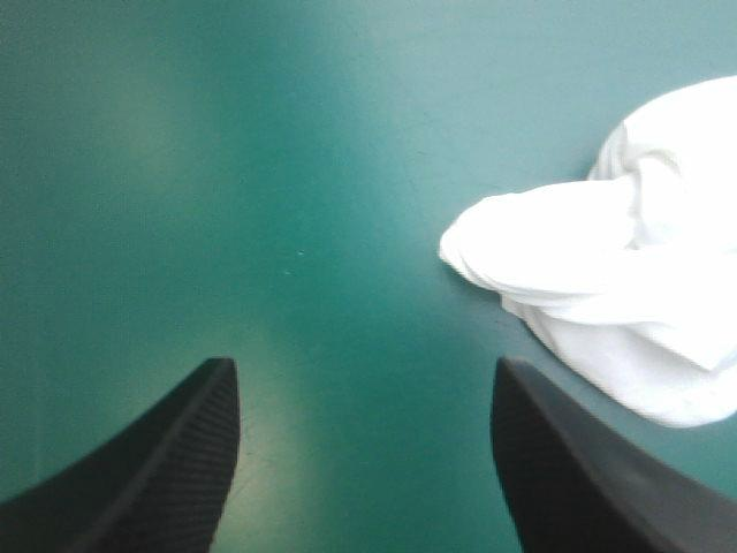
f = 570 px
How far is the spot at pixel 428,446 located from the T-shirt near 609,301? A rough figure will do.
12 centimeters
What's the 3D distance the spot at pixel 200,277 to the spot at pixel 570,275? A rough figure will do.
21 centimeters
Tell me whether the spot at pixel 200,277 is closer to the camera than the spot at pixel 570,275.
nope
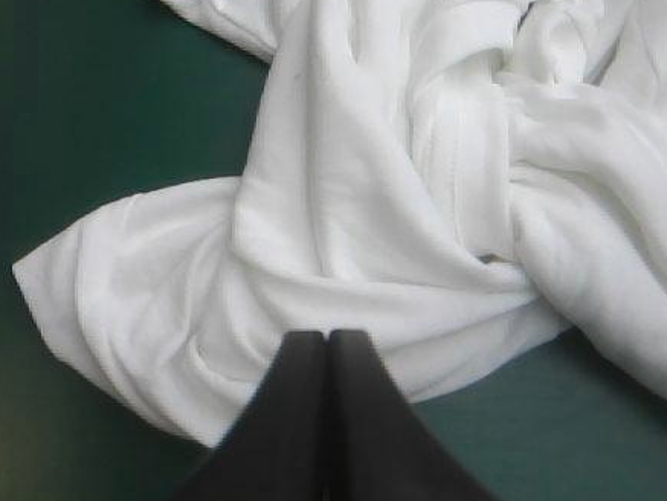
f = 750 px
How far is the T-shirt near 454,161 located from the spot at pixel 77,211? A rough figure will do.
14 centimeters
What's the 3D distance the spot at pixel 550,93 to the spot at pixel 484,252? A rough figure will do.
6 centimeters
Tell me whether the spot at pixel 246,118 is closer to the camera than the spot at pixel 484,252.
nope
